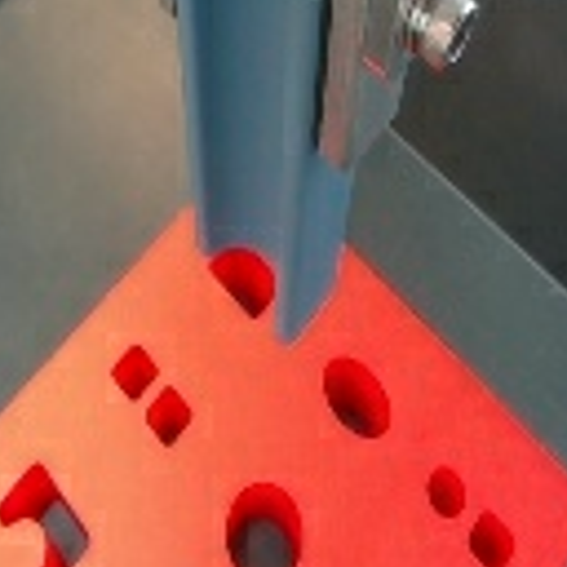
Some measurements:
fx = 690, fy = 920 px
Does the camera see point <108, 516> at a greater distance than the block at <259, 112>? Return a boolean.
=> true
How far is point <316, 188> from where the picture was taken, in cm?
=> 15.4 cm
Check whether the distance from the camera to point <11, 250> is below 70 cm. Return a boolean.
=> true
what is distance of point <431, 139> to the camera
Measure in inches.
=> 17.9 in
